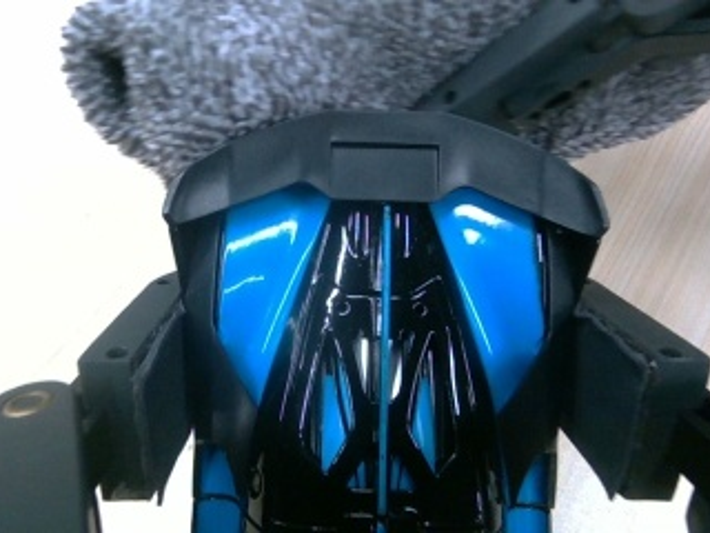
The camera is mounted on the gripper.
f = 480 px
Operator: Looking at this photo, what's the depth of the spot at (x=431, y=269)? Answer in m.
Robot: 0.074 metres from the camera.
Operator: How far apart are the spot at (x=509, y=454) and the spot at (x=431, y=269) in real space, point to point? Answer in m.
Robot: About 0.031 metres apart.
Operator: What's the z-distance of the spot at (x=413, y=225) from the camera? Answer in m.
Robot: Roughly 0.073 metres.
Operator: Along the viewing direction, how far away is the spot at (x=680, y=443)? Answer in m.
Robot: 0.064 metres from the camera.
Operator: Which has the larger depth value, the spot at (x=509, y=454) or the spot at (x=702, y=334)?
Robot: The spot at (x=702, y=334) lies farther out.
